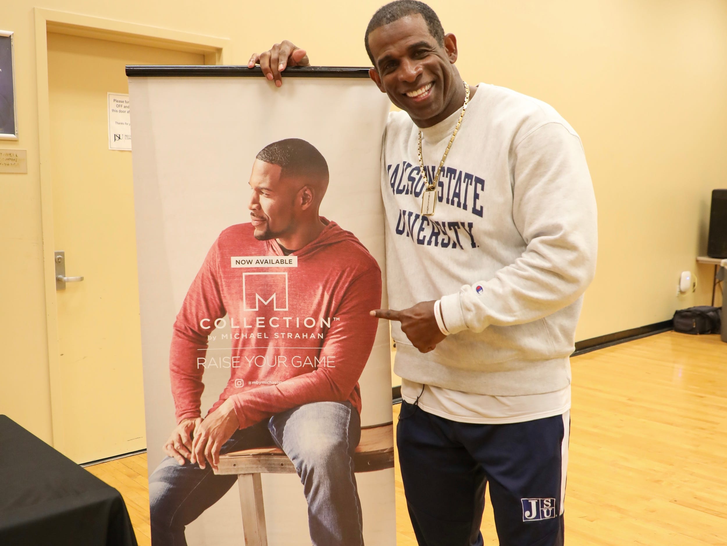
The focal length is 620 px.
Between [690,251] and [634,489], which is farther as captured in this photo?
[690,251]

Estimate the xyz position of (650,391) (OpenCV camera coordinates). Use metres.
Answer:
(1.97, 0.82, 4.29)

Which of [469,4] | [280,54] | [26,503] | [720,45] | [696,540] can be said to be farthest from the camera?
[720,45]

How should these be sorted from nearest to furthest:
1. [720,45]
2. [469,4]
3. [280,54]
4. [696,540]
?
1. [280,54]
2. [696,540]
3. [469,4]
4. [720,45]

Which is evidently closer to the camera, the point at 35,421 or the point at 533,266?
the point at 533,266

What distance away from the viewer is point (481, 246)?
52.7 inches

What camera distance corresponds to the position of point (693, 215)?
6.54m

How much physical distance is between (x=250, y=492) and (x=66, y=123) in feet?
7.09

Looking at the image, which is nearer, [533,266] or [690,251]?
[533,266]

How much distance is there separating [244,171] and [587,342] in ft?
15.2

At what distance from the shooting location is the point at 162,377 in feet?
5.03

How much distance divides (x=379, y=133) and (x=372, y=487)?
0.89m

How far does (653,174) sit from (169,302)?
18.3 ft

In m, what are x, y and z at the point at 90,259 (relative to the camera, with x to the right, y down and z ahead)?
(-1.33, -0.07, 3.03)

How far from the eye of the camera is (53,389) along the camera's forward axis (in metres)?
2.87

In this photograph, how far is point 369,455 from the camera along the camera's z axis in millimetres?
1586

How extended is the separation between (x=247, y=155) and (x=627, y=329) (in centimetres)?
527

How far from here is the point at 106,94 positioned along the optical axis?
9.90 ft

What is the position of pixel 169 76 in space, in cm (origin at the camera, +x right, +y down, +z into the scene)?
(-46, -46, 147)

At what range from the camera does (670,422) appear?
3.69 metres

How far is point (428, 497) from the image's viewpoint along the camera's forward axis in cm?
146

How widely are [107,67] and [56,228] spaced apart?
0.81 meters

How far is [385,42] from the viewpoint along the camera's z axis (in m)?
1.31
